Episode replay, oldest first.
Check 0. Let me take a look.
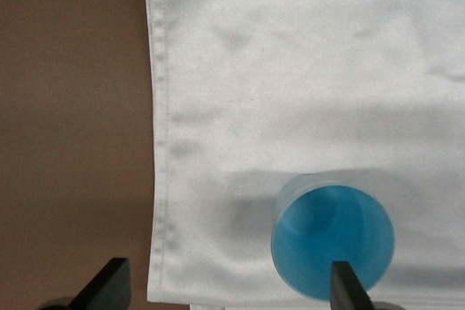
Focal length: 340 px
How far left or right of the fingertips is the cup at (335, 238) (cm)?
right by 7.7 centimeters
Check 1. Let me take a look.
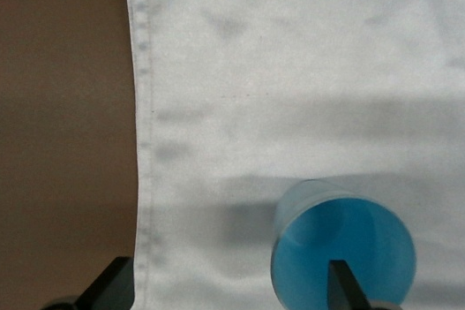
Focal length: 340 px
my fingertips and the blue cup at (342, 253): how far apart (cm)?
11.3 centimeters
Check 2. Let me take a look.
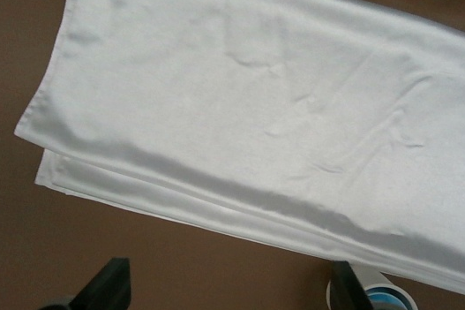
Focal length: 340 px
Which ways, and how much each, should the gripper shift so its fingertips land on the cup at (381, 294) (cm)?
right by 16.4 centimeters / down by 13.4 centimeters / forward by 22.9 centimeters
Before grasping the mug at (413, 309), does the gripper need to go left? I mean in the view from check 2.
no
